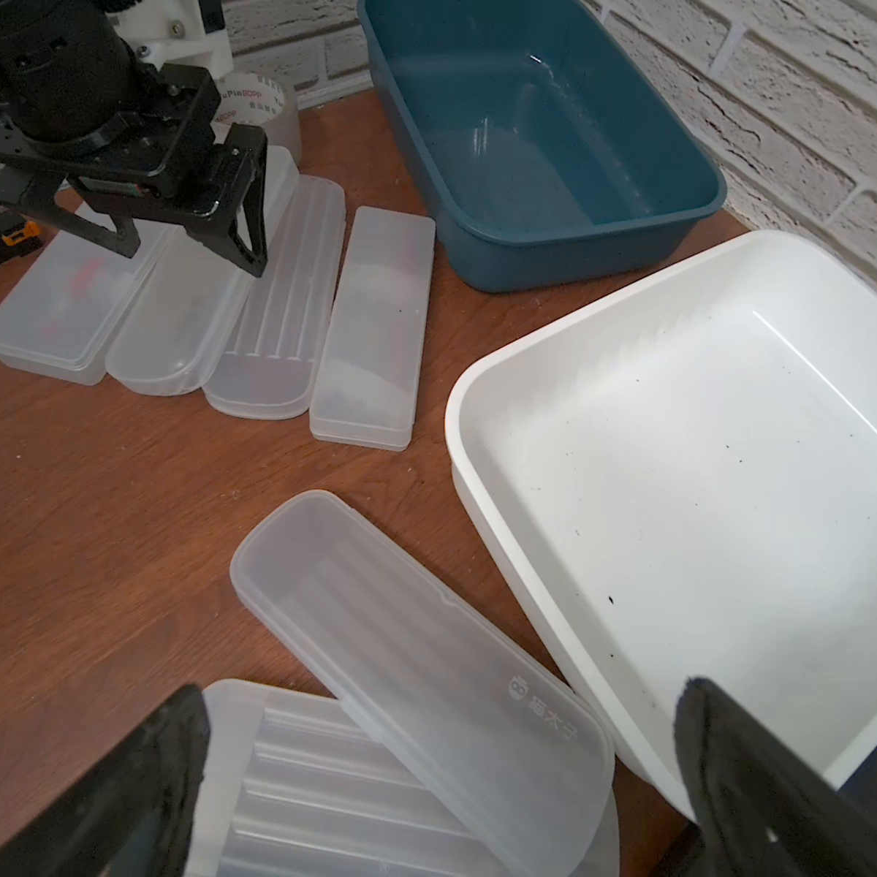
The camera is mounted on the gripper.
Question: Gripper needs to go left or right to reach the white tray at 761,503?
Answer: right

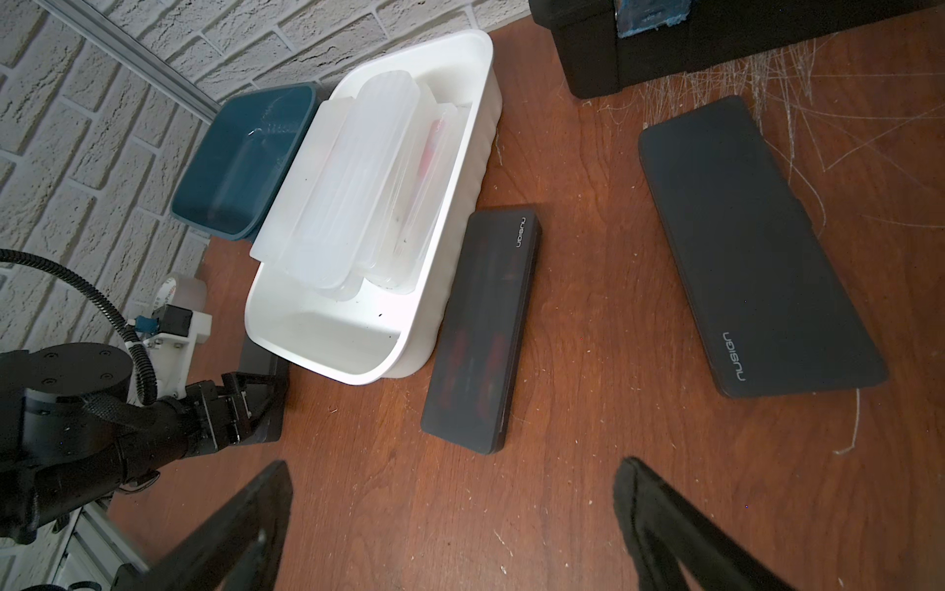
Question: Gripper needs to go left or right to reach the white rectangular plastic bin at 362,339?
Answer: left

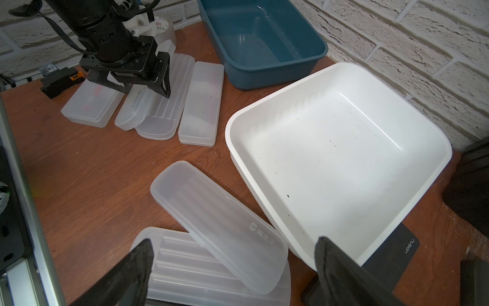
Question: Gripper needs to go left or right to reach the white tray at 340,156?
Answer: right

